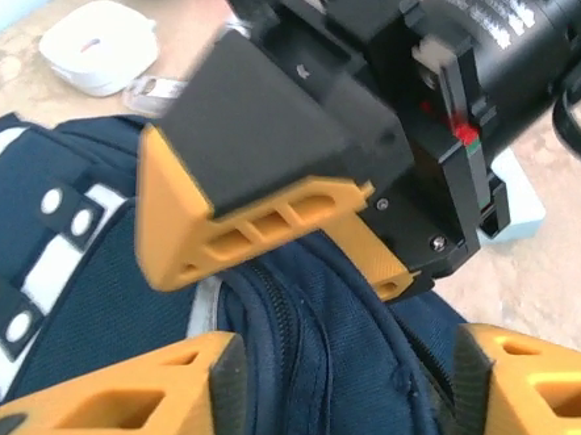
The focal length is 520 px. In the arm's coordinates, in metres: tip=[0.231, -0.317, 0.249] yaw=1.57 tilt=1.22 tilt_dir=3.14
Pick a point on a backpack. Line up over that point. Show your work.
Backpack: at (321, 377)
Going straight down, the gripper lands: below the picture
Gap right in the picture ~ -0.009 m
Gap up in the picture ~ 0.023 m
Picture right, in the arm's axes = (cos(yaw), sin(yaw)) = (cos(1.57), sin(1.57)) = (0.001, 1.000)
Picture up, in the arm's axes = (-sin(yaw), cos(yaw)) = (-1.000, 0.001)
Move = gap right * picture right + gap up * picture up = -0.009 * (0.001, 1.000) + 0.023 * (-1.000, 0.001) = (-0.023, -0.009) m
Target = tip + move = (0.231, -0.317) + (-0.023, -0.009) = (0.208, -0.326) m
Length of the move = sqrt((-0.023)**2 + (-0.009)**2) = 0.025 m
Already lined up (within 0.02 m)? 0.025 >= 0.02, so no
